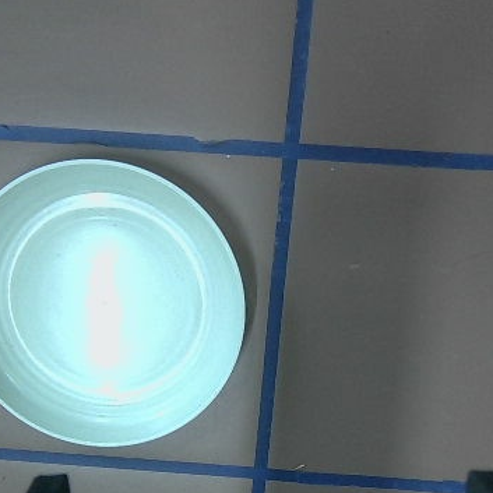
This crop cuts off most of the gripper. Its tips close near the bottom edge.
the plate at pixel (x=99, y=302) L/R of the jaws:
Left
